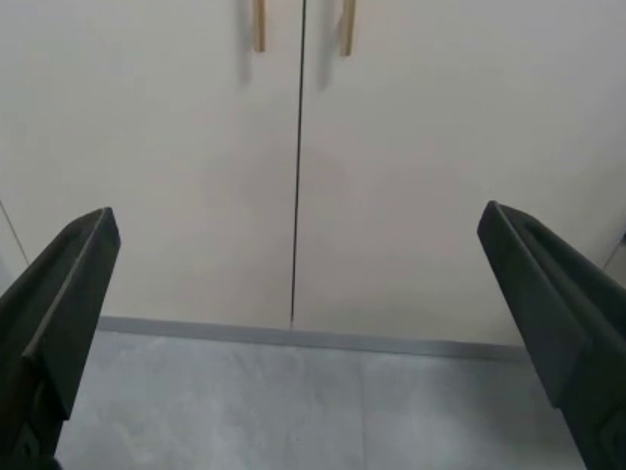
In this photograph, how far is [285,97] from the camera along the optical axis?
525mm

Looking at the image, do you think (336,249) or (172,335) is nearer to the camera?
(336,249)

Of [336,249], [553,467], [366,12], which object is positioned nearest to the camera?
[366,12]

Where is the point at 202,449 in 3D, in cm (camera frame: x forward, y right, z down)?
(72.6, -17.1, 33.1)

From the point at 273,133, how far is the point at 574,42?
0.31 meters

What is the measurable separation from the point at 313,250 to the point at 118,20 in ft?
1.19

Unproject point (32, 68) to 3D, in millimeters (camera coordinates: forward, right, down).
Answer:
(502, -307, -182)

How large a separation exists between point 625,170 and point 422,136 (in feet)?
0.77

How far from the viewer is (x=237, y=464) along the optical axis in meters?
0.71

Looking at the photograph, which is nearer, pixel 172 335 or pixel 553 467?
pixel 553 467

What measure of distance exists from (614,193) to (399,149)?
260 millimetres

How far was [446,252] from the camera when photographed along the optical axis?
66.1cm

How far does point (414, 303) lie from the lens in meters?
0.73

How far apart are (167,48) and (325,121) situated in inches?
7.23

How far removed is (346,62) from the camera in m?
0.50

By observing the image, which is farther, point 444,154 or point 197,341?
point 197,341

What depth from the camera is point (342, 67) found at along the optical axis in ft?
1.65

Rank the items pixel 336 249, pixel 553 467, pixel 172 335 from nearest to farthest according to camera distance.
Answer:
pixel 336 249
pixel 553 467
pixel 172 335

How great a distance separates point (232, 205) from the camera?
0.62 m

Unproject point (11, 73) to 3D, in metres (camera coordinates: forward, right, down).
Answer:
(0.505, -0.334, -0.180)

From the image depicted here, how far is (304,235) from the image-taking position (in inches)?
25.58

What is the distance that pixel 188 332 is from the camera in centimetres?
86.4

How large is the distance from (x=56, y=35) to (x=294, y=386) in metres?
0.62
